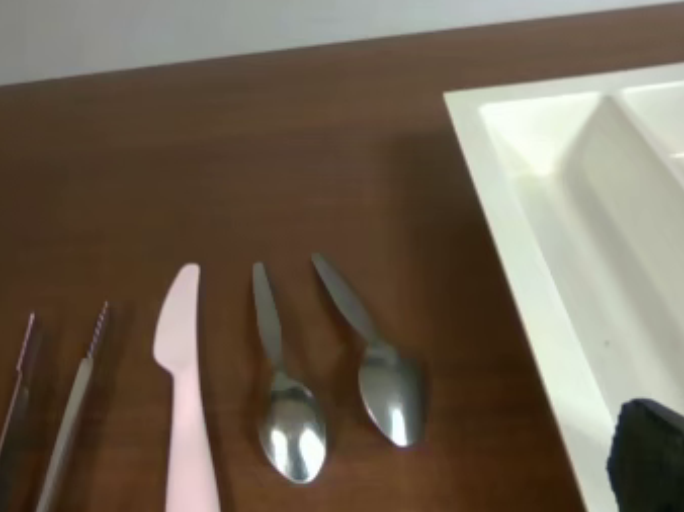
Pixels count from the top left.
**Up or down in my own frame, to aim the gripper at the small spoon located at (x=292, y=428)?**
down

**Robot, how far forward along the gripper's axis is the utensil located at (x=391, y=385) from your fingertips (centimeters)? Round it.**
15 cm

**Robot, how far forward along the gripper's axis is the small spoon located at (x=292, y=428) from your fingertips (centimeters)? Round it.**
13 cm

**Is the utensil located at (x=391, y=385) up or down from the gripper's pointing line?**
down

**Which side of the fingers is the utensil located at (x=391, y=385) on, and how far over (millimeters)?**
right by 37 mm

